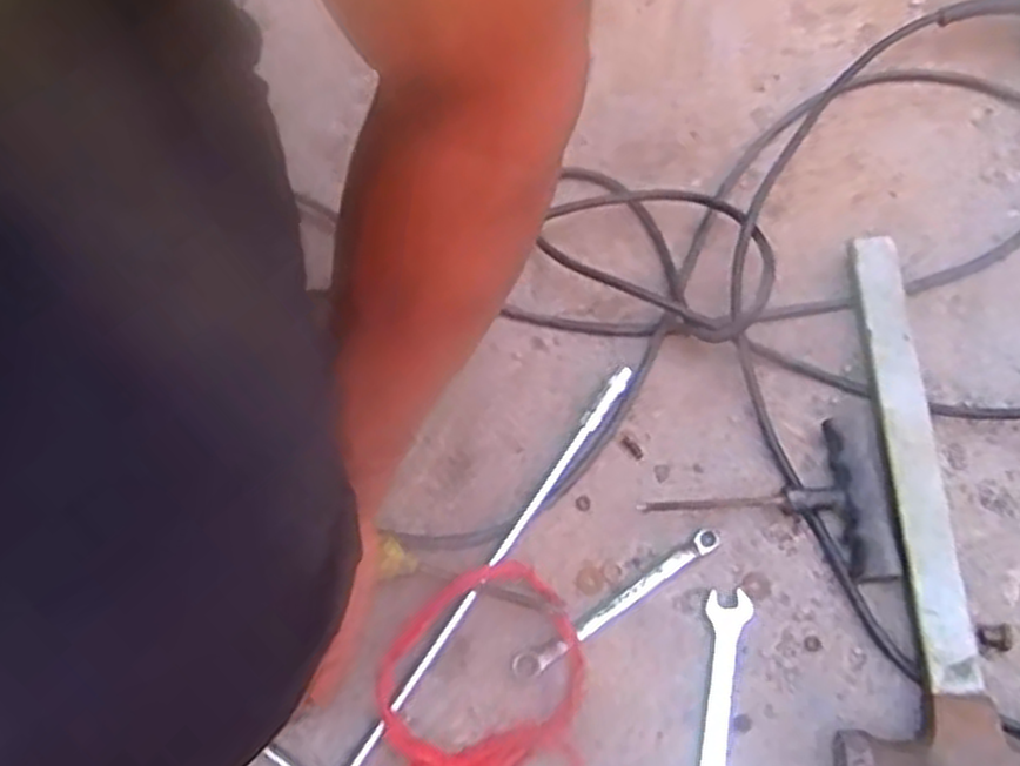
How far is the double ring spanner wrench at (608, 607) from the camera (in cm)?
52.1
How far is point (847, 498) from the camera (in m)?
0.528
